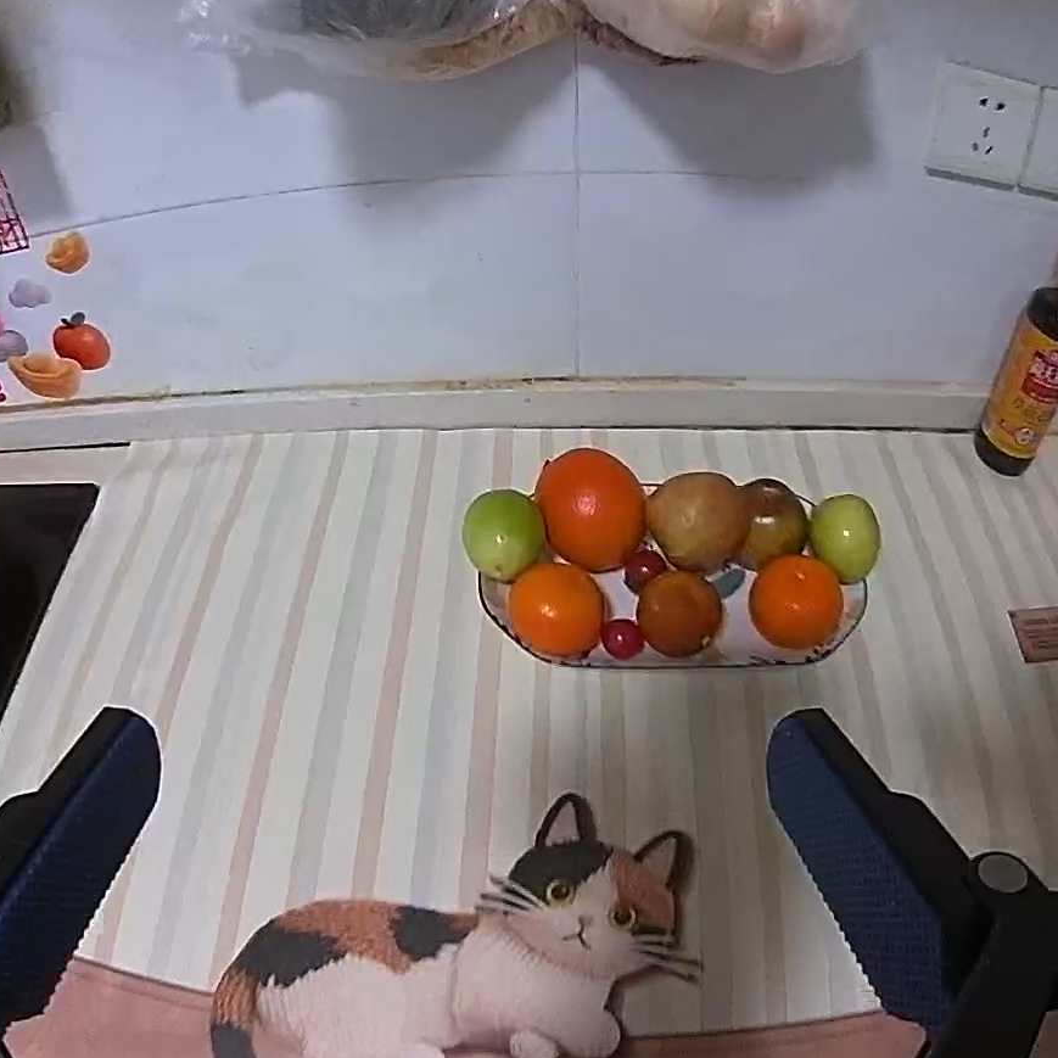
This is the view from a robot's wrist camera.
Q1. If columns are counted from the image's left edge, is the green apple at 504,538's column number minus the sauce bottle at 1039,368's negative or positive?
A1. negative

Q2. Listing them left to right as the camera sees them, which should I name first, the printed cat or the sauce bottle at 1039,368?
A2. the printed cat

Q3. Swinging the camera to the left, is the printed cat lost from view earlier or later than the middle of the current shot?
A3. later

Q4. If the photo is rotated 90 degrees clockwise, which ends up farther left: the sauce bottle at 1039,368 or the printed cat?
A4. the printed cat

